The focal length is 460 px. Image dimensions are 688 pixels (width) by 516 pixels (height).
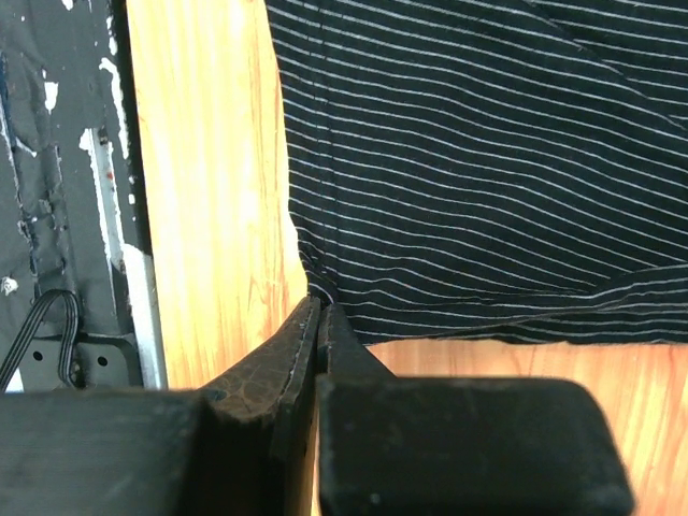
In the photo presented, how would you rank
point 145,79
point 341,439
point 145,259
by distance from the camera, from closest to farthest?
point 341,439
point 145,79
point 145,259

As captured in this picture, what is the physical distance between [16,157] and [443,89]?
21.1 cm

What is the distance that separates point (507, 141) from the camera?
0.633ft

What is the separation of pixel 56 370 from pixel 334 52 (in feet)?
0.748

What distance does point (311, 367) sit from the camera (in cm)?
9.6

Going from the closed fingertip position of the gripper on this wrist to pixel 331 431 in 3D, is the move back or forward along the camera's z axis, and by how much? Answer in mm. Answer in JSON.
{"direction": "back", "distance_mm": 117}

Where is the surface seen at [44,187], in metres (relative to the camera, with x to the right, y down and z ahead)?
(-0.153, -0.036, 0.232)

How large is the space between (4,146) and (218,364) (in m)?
0.154

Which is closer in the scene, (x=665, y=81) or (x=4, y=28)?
(x=665, y=81)

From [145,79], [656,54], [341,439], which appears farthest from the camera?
[145,79]

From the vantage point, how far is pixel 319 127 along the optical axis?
7.76 inches

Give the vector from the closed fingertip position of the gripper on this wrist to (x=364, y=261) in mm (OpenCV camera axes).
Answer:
(17, -15, 60)

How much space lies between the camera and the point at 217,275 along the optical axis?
0.759 feet

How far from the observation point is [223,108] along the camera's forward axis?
0.681 ft

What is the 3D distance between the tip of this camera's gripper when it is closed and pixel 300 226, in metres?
0.072

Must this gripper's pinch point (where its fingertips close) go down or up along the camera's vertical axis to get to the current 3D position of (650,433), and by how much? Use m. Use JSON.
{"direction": "down", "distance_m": 0.067}

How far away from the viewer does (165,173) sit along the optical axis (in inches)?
8.68

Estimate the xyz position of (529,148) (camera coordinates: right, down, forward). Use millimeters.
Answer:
(78, -46, 193)

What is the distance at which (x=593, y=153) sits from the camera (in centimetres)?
19.1

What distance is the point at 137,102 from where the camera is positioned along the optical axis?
0.699 feet

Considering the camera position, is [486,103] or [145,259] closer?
[486,103]

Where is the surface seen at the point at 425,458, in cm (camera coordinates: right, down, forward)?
(0.5, 1.3, 3.1)

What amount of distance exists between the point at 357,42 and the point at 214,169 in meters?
0.086

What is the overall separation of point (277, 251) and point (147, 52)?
10.8 cm

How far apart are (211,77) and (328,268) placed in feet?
0.330

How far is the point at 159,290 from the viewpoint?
0.782ft

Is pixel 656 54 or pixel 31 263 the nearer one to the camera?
pixel 656 54
